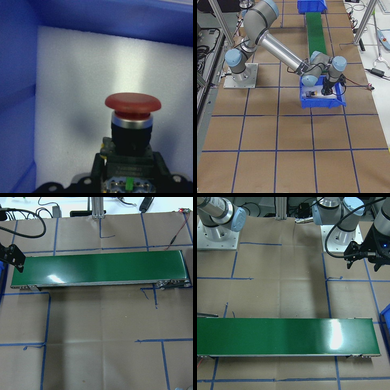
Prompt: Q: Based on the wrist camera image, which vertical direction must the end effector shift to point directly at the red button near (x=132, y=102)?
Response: up

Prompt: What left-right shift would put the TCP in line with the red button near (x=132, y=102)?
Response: right 0.2 centimeters

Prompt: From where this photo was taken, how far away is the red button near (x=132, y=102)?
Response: 13.0 centimeters

